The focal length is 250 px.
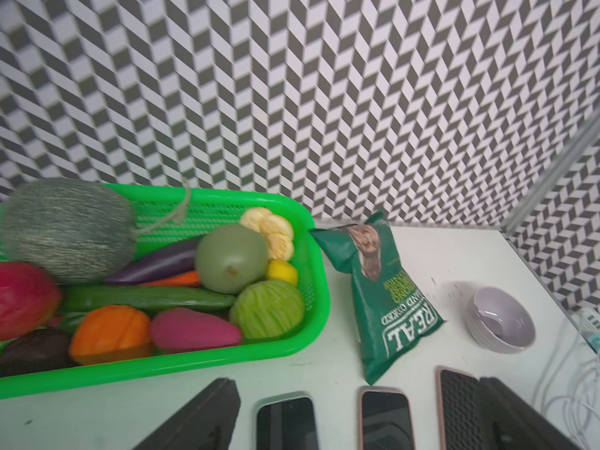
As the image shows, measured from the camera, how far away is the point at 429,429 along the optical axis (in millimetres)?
315

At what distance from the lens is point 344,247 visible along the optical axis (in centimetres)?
38.9

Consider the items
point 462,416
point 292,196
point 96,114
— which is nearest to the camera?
point 462,416

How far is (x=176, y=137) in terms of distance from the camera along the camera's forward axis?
0.440 meters

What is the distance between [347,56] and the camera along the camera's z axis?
15.13 inches

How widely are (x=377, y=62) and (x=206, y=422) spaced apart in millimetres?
458

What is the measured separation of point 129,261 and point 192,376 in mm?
169

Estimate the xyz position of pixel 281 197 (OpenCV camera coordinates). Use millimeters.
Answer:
(-31, -46, 479)

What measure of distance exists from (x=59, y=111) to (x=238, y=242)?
0.972ft

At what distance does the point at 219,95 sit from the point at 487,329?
534 millimetres

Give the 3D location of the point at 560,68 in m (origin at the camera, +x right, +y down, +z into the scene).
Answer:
(0.487, -0.277, 0.420)

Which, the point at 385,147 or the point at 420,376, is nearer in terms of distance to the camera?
the point at 420,376

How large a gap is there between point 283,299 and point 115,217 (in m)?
0.235

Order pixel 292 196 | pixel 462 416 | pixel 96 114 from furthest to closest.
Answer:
pixel 292 196
pixel 96 114
pixel 462 416

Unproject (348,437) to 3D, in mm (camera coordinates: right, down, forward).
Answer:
(62, 250, 303)

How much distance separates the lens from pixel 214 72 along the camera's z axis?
386mm

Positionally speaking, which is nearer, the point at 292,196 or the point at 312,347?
the point at 312,347

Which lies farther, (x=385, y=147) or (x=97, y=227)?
(x=385, y=147)

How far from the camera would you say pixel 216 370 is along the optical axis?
1.109 feet

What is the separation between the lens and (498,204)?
64.9cm

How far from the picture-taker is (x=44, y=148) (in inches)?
16.97

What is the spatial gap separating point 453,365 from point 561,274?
1.511 ft

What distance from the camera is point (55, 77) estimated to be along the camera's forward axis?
37.5cm
